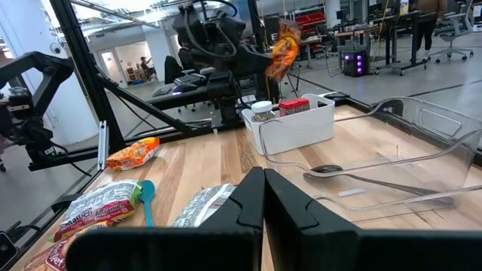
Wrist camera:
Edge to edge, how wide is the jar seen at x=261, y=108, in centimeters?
Around 4.0 cm, I'd say.
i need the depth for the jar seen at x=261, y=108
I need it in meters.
The depth is 0.518 m.
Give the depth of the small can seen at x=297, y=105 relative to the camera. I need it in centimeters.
About 58.4 cm from the camera.
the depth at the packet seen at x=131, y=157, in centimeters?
Looks like 61.2 cm.
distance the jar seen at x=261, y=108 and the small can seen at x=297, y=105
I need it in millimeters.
Looks like 113 mm.
